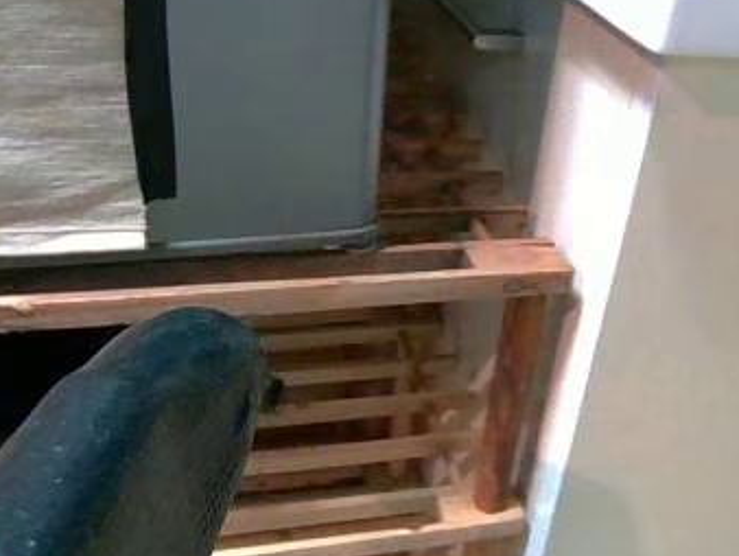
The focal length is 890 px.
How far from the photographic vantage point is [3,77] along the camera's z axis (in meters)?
0.325

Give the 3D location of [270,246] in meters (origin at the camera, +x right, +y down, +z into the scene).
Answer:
(-0.043, -0.014, 0.401)

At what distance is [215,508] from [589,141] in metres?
0.362

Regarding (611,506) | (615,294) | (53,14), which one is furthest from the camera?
(611,506)

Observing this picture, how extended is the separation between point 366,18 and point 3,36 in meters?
0.130

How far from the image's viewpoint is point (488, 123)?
1.812ft

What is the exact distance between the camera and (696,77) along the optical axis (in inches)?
14.08

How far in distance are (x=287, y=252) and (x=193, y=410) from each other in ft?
1.072

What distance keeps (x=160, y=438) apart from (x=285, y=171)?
0.311m

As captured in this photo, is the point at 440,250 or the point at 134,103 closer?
the point at 134,103

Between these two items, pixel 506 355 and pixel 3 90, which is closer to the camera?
pixel 3 90

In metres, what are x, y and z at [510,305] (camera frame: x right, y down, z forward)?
(0.077, 0.015, 0.472)

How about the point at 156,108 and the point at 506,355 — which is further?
the point at 506,355

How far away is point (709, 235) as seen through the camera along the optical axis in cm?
40.8

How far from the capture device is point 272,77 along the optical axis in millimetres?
353

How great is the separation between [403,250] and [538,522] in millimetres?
216

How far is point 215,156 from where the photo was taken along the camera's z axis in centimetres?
37.0

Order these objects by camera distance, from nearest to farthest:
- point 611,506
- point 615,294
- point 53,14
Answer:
point 53,14 → point 615,294 → point 611,506

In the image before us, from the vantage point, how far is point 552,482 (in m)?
0.519

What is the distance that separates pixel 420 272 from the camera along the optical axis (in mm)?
432

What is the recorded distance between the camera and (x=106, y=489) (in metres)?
0.068

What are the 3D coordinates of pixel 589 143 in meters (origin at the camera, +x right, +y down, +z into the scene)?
(0.108, -0.066, 0.423)

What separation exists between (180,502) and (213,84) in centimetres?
28.8
